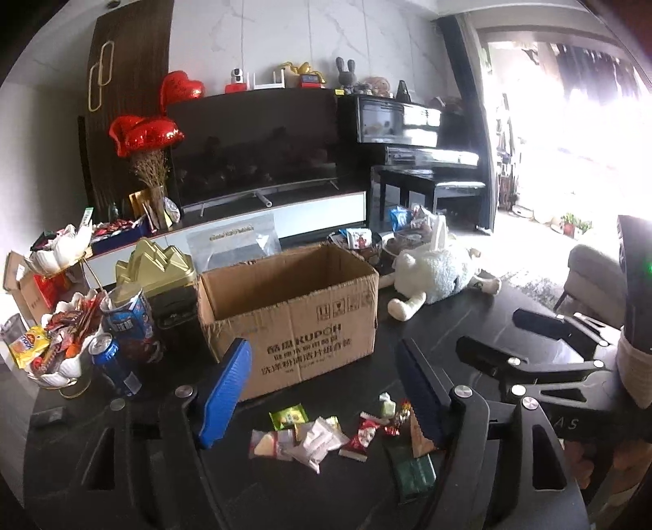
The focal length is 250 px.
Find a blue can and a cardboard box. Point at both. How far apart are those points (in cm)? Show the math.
Blue can: pixel (121, 383), depth ≈ 28.0 cm
Cardboard box: pixel (304, 306), depth ≈ 29.0 cm
Offset in the image plane ≈ 33.7 cm
Depth offset = 29.0 - 28.0 = 1.0 cm
Straight-line distance = sqrt(offset in the image plane^2 + depth offset^2) = sqrt(33.7^2 + 1.0^2) = 33.7 cm
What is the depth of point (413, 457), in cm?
22.9
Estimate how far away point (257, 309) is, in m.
0.427
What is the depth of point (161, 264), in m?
0.448
